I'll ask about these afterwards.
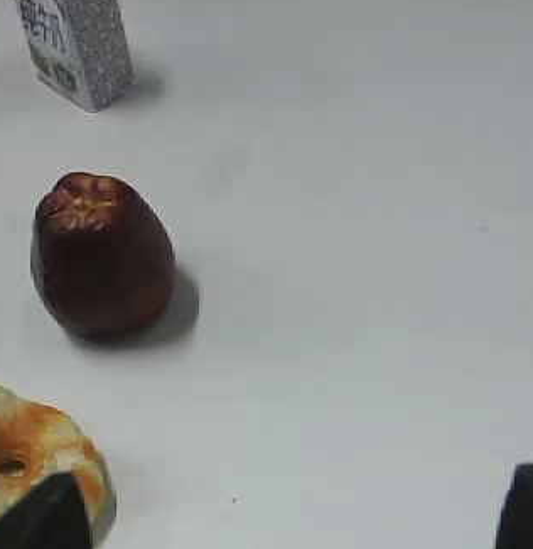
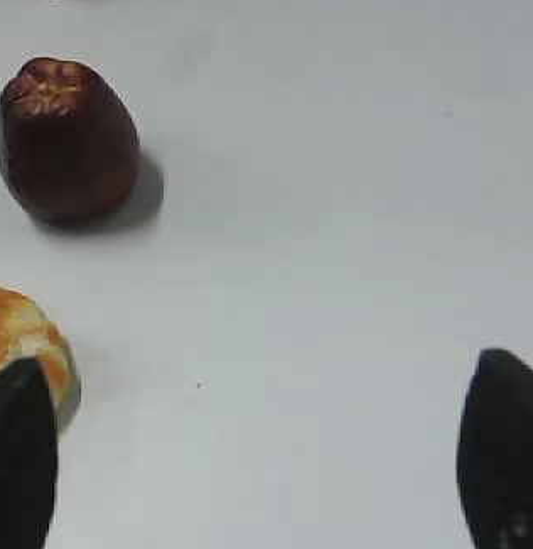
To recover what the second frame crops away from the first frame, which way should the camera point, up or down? up
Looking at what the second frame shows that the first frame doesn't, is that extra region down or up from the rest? down
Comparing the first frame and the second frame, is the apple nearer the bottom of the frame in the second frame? no
